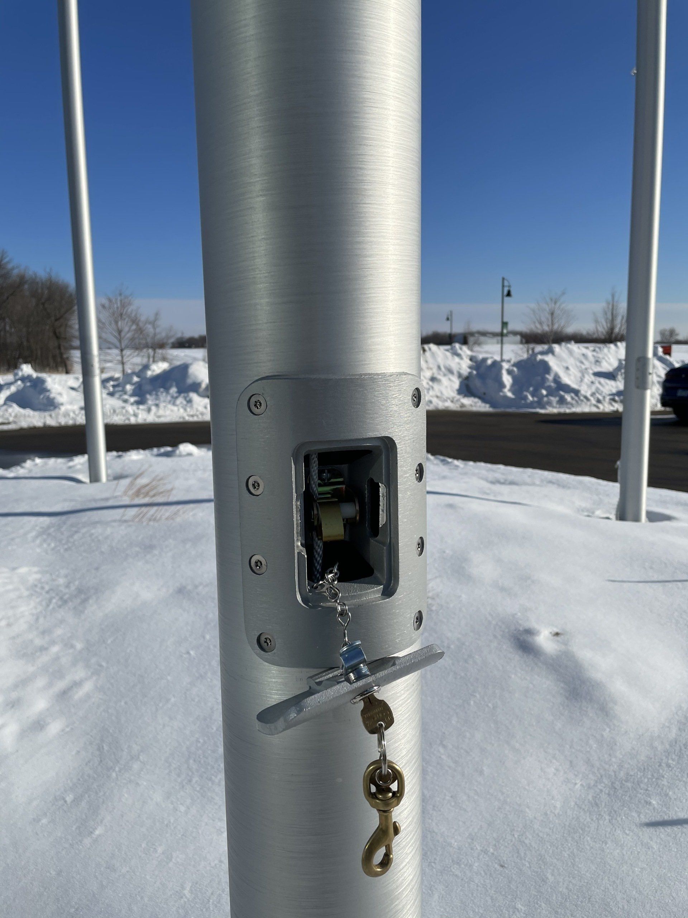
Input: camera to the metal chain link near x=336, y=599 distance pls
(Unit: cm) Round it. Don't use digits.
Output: sixty centimetres
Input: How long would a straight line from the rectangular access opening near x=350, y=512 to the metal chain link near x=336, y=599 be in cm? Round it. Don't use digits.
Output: seven centimetres
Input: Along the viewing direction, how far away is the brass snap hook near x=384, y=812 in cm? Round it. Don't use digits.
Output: sixty-one centimetres
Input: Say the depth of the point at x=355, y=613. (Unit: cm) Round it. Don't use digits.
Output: sixty-one centimetres
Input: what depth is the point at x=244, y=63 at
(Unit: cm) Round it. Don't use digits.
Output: fifty-nine centimetres
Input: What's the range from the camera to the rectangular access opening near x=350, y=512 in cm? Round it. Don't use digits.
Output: sixty-three centimetres
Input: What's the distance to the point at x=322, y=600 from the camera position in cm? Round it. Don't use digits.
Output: sixty-one centimetres
